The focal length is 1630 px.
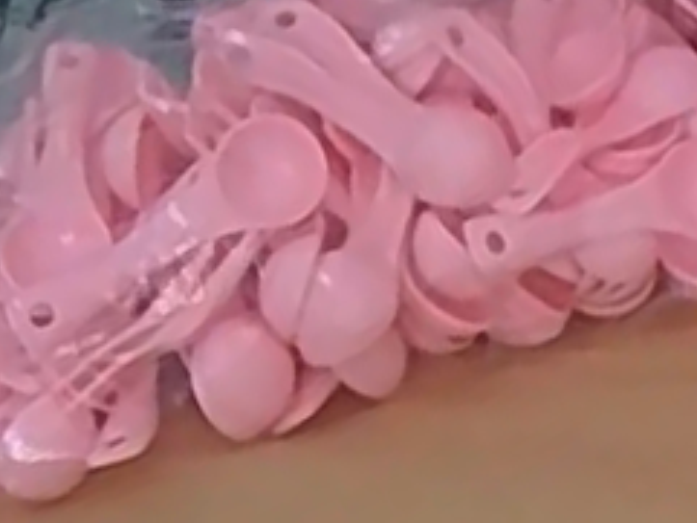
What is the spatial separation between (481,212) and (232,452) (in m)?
0.112

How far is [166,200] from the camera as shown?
524mm

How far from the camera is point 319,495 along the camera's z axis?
510mm

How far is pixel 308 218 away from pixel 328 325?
35 mm

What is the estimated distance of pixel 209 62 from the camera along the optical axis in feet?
1.797

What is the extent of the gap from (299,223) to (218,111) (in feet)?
0.164

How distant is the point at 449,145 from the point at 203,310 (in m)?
0.098

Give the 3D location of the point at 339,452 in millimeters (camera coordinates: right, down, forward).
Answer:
(-3, 61, 525)

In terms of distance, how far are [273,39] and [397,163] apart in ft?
0.232

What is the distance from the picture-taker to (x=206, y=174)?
1.717 ft

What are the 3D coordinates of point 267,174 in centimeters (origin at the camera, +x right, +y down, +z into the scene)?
(-2.6, -2.8, 52.3)

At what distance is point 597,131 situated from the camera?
580 millimetres

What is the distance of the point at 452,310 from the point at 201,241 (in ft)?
0.285

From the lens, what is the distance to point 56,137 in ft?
1.735

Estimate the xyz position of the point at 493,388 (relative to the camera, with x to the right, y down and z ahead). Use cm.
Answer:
(4.9, 4.3, 55.3)

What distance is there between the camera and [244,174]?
523 millimetres

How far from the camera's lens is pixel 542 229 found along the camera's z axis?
0.540 metres

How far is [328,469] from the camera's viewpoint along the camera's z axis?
517 mm
